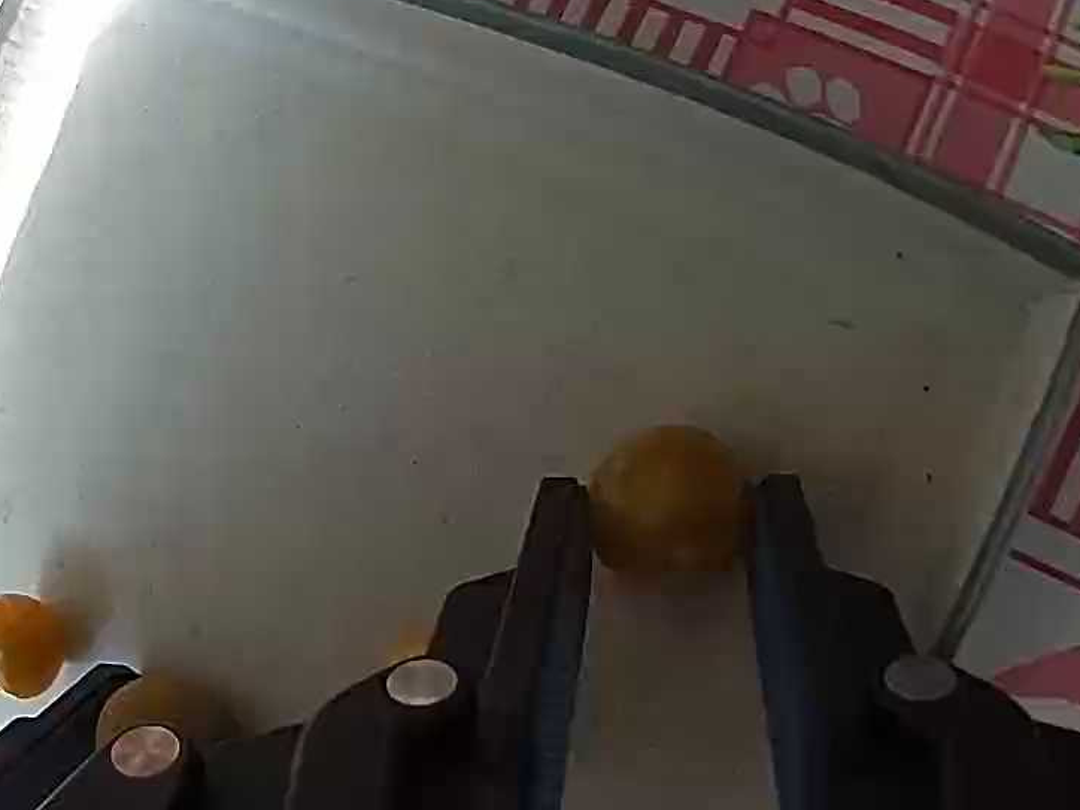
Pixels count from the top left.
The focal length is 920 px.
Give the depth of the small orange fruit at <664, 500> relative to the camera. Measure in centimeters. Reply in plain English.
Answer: Looking through the camera, the small orange fruit at <664, 500> is about 11.4 centimetres away.
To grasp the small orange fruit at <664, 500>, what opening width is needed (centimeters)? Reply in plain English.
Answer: The small orange fruit at <664, 500> is approximately 2.0 centimetres in width.
